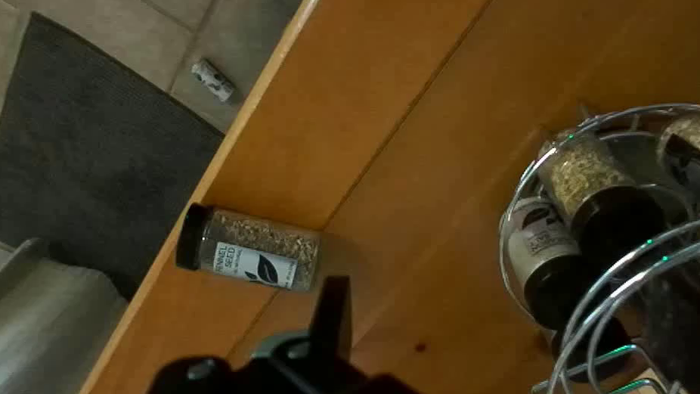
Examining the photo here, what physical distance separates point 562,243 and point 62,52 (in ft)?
3.723

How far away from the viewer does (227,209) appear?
15.79 inches

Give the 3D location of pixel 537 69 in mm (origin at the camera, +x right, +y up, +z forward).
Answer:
(116, 79, 340)

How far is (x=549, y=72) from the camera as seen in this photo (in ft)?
1.114

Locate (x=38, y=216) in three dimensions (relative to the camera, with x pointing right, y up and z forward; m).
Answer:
(-0.694, -0.046, 1.310)

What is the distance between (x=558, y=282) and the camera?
28.8 centimetres

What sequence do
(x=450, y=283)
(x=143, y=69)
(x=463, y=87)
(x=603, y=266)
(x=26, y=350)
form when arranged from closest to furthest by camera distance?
(x=603, y=266)
(x=463, y=87)
(x=450, y=283)
(x=26, y=350)
(x=143, y=69)

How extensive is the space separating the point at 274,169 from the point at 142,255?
1067 millimetres

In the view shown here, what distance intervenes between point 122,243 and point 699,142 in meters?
1.273

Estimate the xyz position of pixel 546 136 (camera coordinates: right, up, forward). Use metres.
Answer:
(0.130, 0.040, 0.359)

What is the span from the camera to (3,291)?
116.3cm

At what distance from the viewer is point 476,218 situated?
1.286ft

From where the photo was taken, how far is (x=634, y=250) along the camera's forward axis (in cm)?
25.3

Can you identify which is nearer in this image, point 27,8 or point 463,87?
point 463,87

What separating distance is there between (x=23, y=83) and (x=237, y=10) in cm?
46.5

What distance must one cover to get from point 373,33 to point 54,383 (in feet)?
3.361

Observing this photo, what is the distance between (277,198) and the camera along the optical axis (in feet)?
1.296

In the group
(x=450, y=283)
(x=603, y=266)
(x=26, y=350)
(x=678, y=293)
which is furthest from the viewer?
(x=26, y=350)

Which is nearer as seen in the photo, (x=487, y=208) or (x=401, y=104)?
(x=401, y=104)

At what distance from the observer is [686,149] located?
29.6 centimetres

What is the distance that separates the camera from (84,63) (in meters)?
1.163

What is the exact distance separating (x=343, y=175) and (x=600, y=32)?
185 millimetres

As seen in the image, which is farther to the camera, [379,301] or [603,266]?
[379,301]
